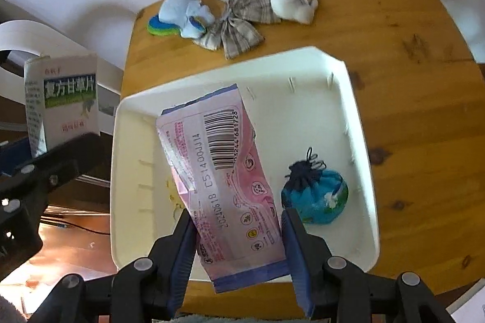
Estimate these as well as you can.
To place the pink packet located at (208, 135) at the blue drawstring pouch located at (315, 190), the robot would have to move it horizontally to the right in the image.
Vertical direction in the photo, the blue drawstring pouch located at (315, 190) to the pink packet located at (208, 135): up.
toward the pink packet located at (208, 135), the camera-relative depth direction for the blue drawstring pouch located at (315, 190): closer
